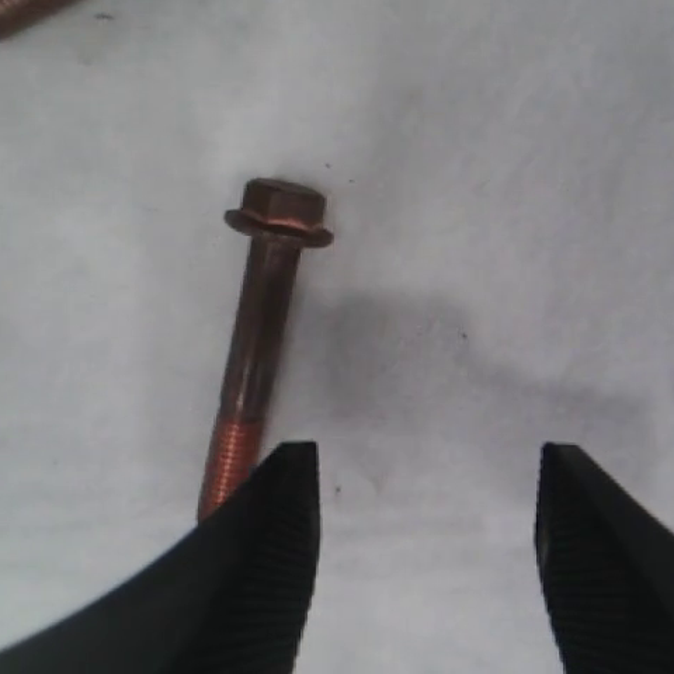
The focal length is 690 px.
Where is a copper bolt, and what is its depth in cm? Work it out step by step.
Position in the image: (263, 344)
Edge pixels: (257, 457), (283, 182)
Apparent size = sqrt((283 - 257)^2 + (457 - 182)^2) = 276 px
Physical size ≈ 5.7 cm
Distance from the camera = focal length * physical size / apparent size = 690 * 5.7 / 276 = 14.2 cm
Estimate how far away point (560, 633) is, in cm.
10.4
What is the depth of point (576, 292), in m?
0.143
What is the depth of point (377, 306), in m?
0.143
